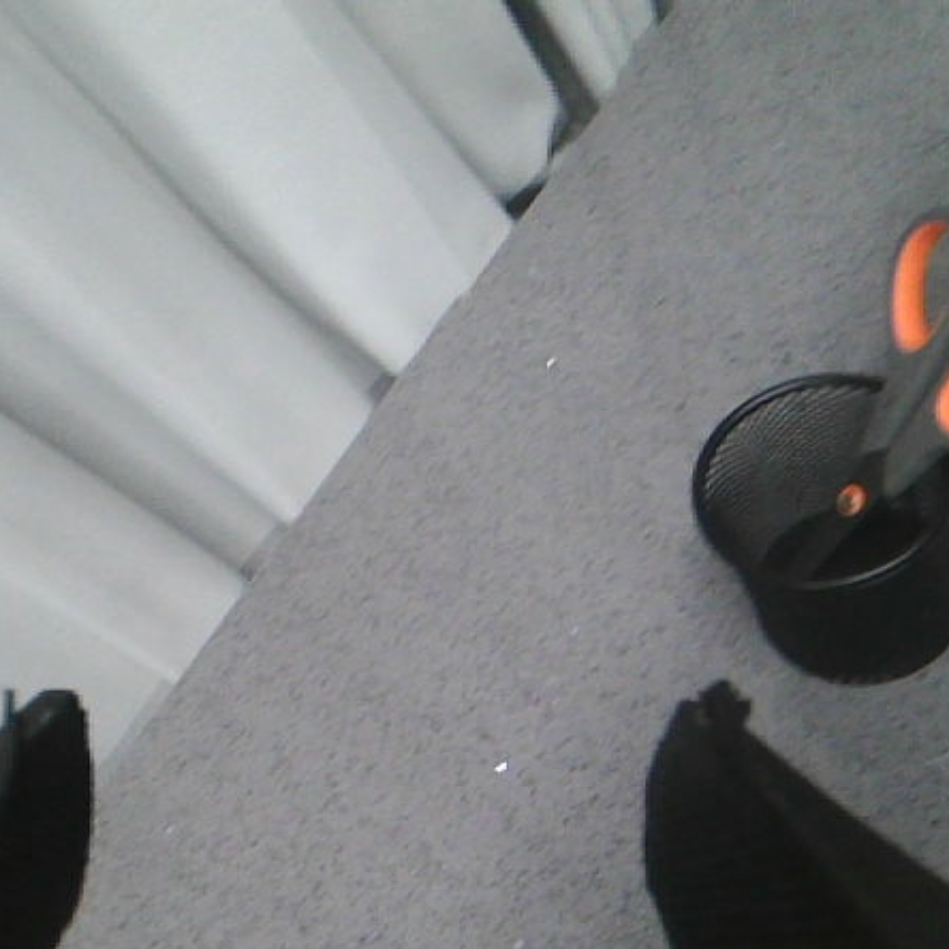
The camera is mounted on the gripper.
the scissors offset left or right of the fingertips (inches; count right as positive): 8
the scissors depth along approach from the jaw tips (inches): 10
